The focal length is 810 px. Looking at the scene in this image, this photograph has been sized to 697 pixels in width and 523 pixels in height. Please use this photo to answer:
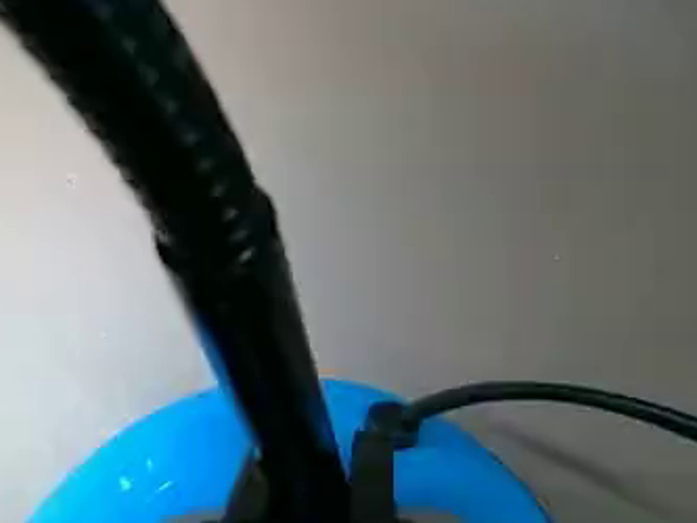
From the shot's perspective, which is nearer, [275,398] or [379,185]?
[275,398]

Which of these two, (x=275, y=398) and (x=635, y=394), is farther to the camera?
(x=635, y=394)

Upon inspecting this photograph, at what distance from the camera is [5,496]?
217 mm

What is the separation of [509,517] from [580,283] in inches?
2.62

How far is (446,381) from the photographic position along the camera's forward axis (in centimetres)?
20.8

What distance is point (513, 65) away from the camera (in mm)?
252

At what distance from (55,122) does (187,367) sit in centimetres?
11.0

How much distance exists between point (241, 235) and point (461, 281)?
0.511 ft

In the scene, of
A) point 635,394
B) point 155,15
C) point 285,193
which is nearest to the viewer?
point 155,15

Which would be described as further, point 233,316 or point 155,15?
point 233,316

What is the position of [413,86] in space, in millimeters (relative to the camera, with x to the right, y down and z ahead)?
(21, -56, 255)

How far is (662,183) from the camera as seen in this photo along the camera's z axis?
22.3 centimetres

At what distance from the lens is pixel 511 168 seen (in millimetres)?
234

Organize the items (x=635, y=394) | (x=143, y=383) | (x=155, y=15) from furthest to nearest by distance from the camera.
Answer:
(x=143, y=383) → (x=635, y=394) → (x=155, y=15)

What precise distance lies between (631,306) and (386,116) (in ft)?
0.310

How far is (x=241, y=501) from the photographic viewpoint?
0.128 meters

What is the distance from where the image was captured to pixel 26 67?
296 millimetres

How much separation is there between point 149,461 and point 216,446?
0.016 metres

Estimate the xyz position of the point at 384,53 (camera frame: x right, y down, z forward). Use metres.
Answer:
(0.012, -0.069, 0.265)

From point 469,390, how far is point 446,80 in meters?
0.105

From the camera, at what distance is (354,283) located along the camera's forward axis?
0.227 metres

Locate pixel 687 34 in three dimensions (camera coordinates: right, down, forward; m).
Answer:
(0.106, -0.071, 0.244)

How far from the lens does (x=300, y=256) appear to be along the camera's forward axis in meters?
0.234
